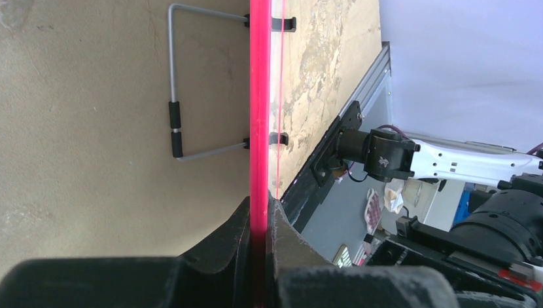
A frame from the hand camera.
distance camera point column 228, row 94
Give it in metres. Answer in JSON. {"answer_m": 0.34}
distance camera point column 105, row 59
Give it in metres. Answer in JSON. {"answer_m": 0.23}
distance camera point column 40, row 202
Give it in metres. Answer in JSON. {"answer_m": 0.22}
distance camera point column 93, row 213
Give it in metres. Answer in JSON. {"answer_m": 0.25}
